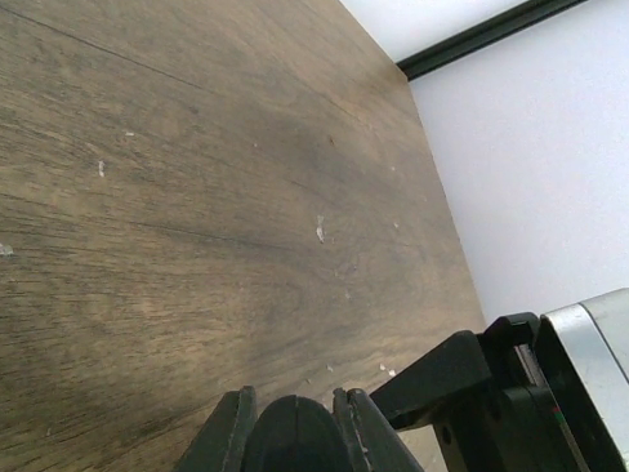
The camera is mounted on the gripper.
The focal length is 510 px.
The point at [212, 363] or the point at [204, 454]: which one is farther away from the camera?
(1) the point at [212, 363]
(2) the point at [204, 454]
1
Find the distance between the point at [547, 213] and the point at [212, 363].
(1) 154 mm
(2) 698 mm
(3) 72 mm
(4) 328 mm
2
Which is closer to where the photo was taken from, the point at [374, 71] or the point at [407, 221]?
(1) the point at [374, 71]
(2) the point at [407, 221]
2
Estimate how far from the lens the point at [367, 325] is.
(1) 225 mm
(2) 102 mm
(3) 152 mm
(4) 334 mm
4
